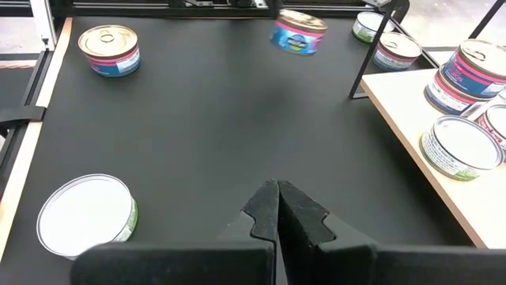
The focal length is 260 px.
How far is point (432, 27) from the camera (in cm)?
250.9
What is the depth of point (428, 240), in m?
0.323
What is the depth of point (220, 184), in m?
0.333
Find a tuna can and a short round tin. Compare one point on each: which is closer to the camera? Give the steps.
Tuna can: at (87, 218), depth: about 25.5 cm
Short round tin: at (299, 28), depth: about 37.7 cm
Comparison: 25.5 < 37.7
Closer to the camera: tuna can
